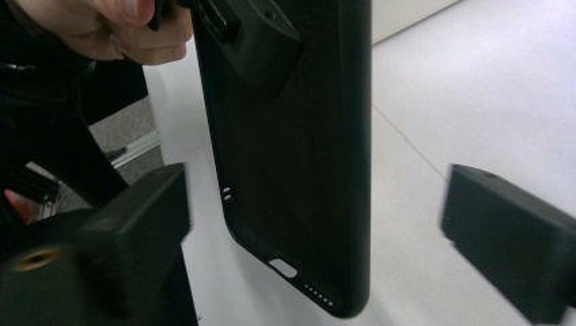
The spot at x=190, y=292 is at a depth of 22 cm.
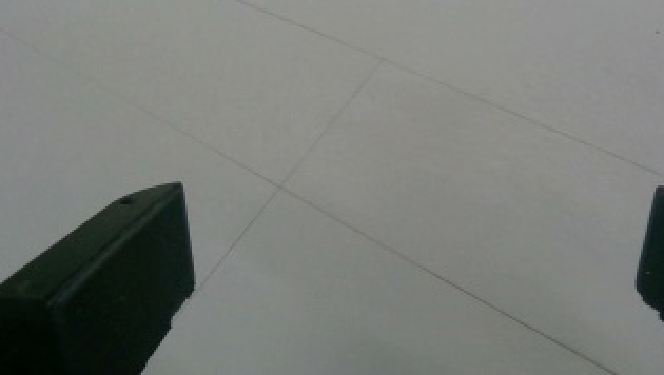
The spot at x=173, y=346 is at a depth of 19 cm.
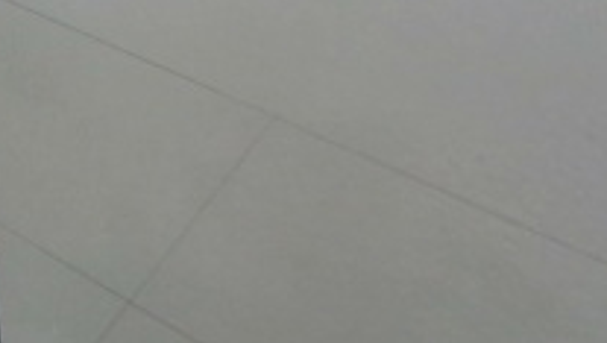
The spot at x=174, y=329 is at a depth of 20 cm.
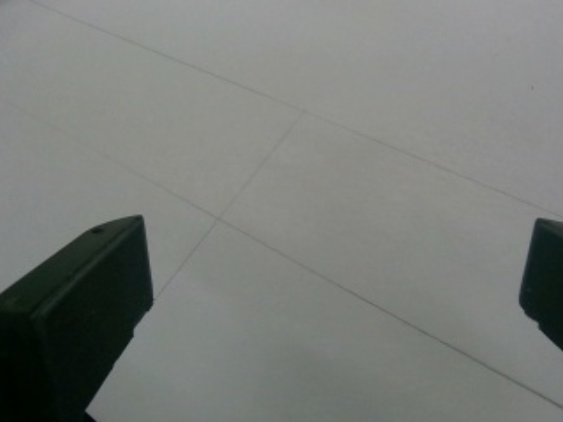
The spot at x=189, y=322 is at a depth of 19 cm.
